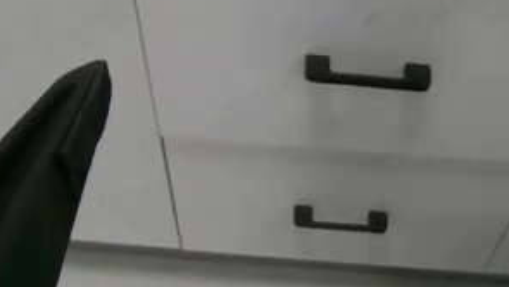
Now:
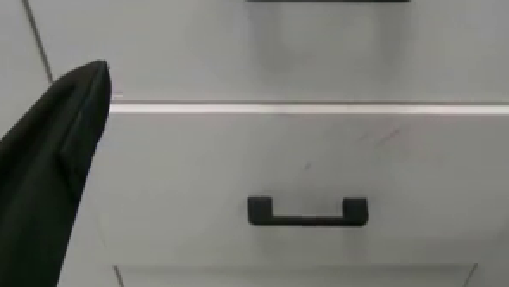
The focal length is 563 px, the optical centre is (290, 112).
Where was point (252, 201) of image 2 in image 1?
[310, 60]
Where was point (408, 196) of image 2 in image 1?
[474, 64]
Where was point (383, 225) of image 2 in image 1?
[445, 104]
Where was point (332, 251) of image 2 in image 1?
[387, 134]
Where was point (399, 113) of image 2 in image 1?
out of view
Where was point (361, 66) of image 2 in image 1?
out of view
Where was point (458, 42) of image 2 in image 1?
out of view
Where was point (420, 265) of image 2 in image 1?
[479, 161]
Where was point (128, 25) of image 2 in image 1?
out of view
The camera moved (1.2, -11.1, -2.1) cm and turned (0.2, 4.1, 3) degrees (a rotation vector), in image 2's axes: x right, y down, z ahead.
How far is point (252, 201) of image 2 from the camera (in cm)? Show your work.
Match in image 1: (310, 60)
Lens distortion: small
Without the rotation = (310, 60) rotated by (-0.2, -4.1, -3) degrees = (267, 62)
Parallax in y = 62 - 201 = -139 px
Pixels from centre = 62 - 112 = -50 px
Depth = (focal length * move down - pixels from centre * move ahead) / parallax = (563 * (-11.1) - (-50) * (-2.1)) / (-139) = (-6249.3 - 105) / (-139) = -6354.3 / (-139) = 45.7 cm
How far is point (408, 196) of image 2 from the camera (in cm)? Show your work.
Match in image 1: (474, 64)
Lens distortion: small
Without the rotation = (474, 64) rotated by (-0.2, -4.1, -3) degrees = (428, 59)
Parallax in y = 59 - 196 = -137 px
Pixels from centre = 59 - 112 = -53 px
Depth = (focal length * move down - pixels from centre * move ahead) / parallax = (563 * (-11.1) - (-53) * (-2.1)) / (-137) = (-6249.3 - 111.3) / (-137) = -6360.6 / (-137) = 46.4 cm
